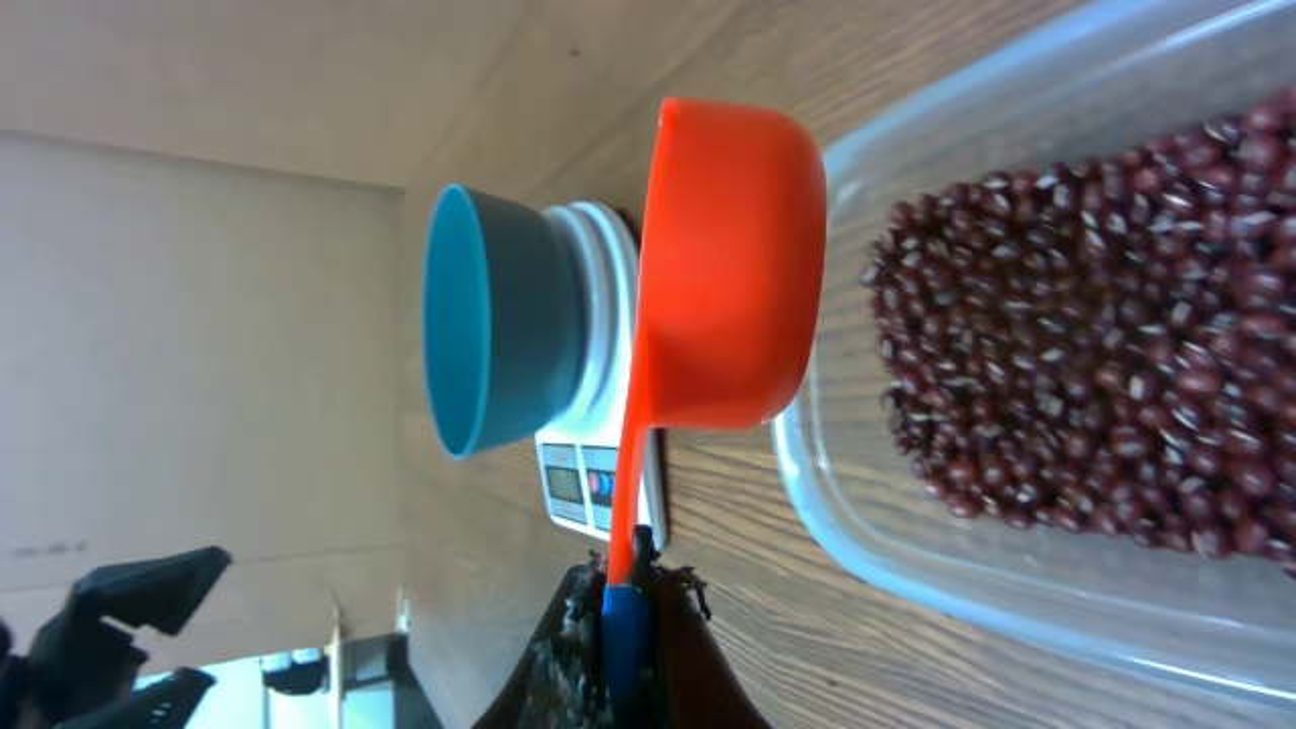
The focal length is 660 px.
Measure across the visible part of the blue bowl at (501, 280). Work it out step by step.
Physical span ≈ 13.7 cm
Edges: (504, 199), (504, 442)
Span in pixels = 442 − 199 = 243 px
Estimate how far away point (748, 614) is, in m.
0.32
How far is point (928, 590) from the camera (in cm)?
14.9
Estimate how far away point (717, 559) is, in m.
0.34
